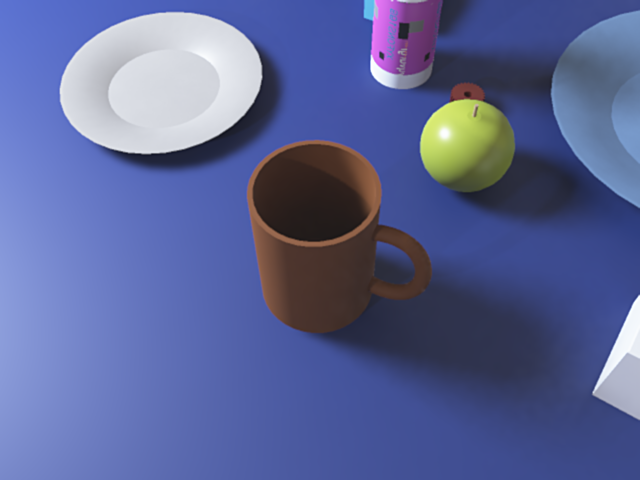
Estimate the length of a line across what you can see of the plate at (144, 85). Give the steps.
Physical span ~ 16.2 cm
Endpoints: (61, 102), (260, 62)
Span in the image = sqrt((260 - 61)**2 + (102 - 62)**2) = 203 px
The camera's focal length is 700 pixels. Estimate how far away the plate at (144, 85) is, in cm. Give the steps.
Distance from the camera = focal length * physical span / span in the image = 700 * 16.2 / 203 = 55.9 cm
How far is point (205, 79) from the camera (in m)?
0.58
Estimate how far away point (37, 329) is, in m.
0.46
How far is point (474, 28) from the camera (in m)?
0.62
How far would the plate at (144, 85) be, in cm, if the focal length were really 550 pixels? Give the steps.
Distance from the camera = focal length * physical span / span in the image = 550 * 16.2 / 203 = 43.9 cm
